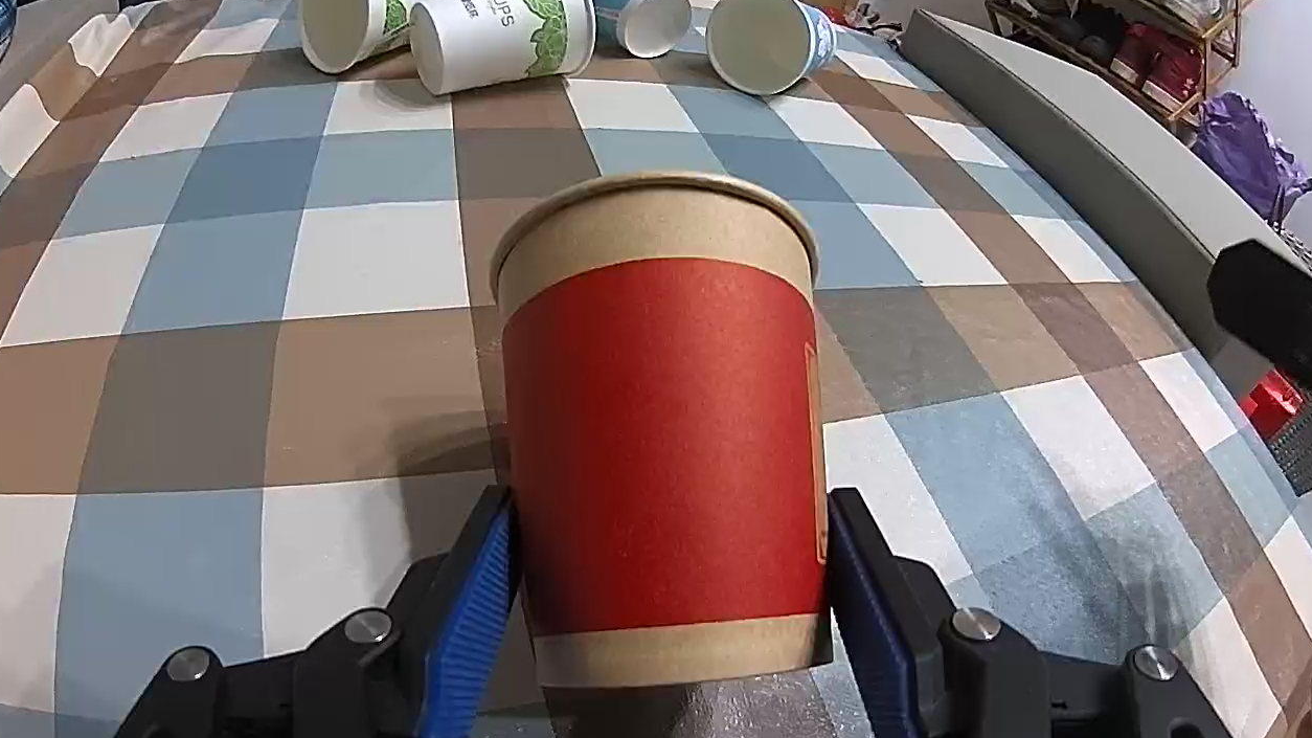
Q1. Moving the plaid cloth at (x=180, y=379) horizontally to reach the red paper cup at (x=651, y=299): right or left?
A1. right

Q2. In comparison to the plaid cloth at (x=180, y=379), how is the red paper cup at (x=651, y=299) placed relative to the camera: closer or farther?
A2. closer

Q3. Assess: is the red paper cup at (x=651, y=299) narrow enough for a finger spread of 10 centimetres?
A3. Yes.

